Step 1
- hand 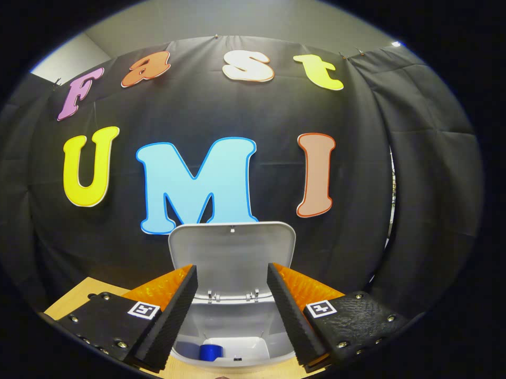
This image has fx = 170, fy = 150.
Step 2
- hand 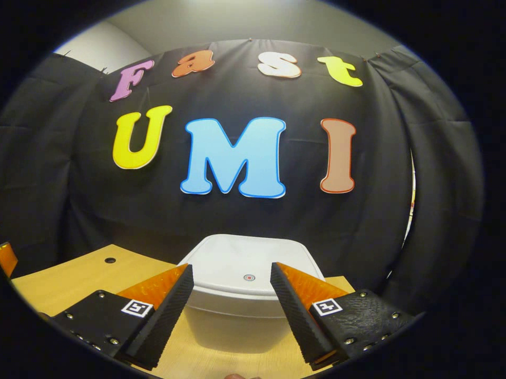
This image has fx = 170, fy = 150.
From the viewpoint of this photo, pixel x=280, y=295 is 10 centimeters away.
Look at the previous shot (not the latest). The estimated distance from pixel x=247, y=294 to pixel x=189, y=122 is 48 centimeters.
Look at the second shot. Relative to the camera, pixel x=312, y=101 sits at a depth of 50 centimeters.
